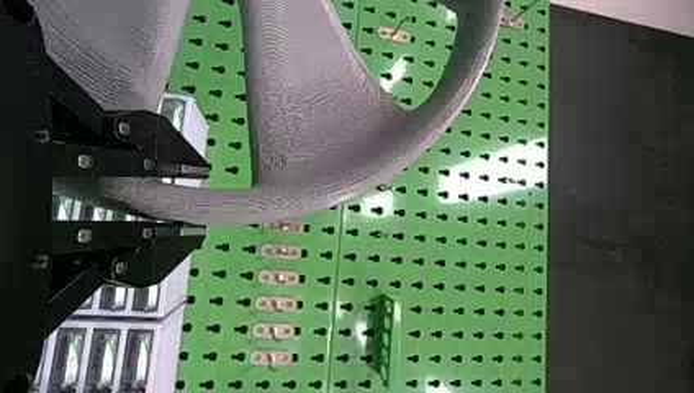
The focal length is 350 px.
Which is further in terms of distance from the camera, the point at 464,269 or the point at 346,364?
the point at 464,269

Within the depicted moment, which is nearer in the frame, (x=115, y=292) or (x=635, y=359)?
(x=115, y=292)

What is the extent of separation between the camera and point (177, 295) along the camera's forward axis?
56.9cm

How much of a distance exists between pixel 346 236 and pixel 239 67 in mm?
392

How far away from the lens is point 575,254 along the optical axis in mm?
894

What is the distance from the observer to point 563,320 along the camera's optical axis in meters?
0.868

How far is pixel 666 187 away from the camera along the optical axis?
0.976 metres

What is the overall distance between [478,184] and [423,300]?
11.10 inches

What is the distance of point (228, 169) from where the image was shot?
67.2 centimetres

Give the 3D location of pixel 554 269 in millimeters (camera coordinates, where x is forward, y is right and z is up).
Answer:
(876, 512, -173)

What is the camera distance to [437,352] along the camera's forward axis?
719 mm

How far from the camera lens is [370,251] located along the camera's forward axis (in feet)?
2.334

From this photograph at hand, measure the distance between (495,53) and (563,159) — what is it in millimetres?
332

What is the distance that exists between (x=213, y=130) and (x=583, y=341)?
995 millimetres

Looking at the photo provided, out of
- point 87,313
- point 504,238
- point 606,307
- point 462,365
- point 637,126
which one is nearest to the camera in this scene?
point 87,313

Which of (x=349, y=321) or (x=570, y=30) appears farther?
(x=570, y=30)

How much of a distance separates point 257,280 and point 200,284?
10.1 cm

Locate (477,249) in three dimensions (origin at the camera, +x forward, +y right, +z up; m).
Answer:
(0.763, 0.278, -0.108)

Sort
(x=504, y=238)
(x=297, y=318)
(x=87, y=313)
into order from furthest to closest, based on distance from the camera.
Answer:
(x=504, y=238), (x=297, y=318), (x=87, y=313)

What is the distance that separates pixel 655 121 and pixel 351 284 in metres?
0.984

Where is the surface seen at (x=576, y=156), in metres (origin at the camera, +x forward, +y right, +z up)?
(0.919, 0.598, 0.114)

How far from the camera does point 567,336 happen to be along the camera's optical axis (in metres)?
0.865

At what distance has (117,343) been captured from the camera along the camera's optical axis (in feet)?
1.519
